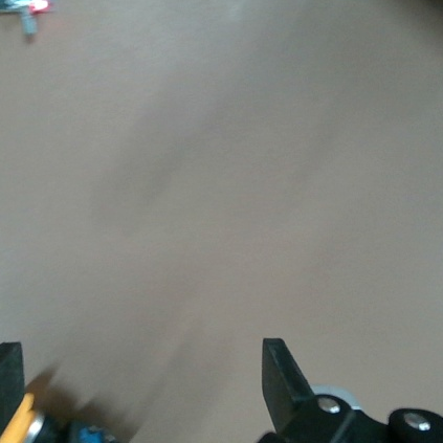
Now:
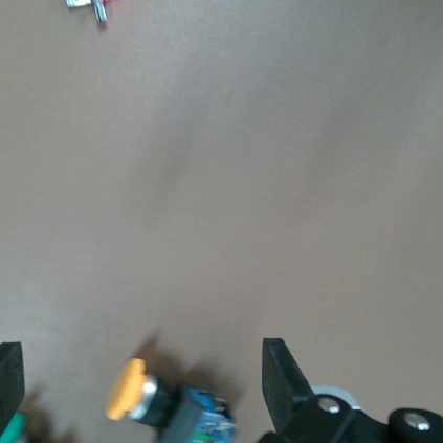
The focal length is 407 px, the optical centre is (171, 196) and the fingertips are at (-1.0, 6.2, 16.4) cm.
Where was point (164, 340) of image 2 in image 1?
[60, 376]
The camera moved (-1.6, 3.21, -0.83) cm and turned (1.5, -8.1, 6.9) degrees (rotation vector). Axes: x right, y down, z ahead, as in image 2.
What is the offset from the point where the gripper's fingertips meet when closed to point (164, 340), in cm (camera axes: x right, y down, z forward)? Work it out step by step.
In image 1: (60, 376)
Lens distortion: small
Corrected for the turn = (60, 376) rotated by (-1.5, 8.1, -6.9) degrees = (141, 393)
Parallax in y = 393 − 340 = 53 px
Pixels from centre = 393 − 196 = 197 px
Depth = (focal length × move down − pixels from centre × move ahead) ÷ parallax = (407 × 3.21 − 197 × (-0.83)) ÷ 53 = (1306.47 − (-163.51)) ÷ 53 = 1469.98 ÷ 53 = 27.7 cm
Right of the camera = (x − centre x) × depth ÷ focal length = (164 − 171) × 27.7 ÷ 407 = -0.5 cm
Down from the camera = (y − centre y) × depth ÷ focal length = (340 − 196) × 27.7 ÷ 407 = 9.8 cm
From the fingertips = (right, down, depth) − fingertips = (-0.5, 9.8, 27.7) − (-1.0, 6.2, 16.4) = (0.5, 3.6, 11.3) cm
Between the fingers? no
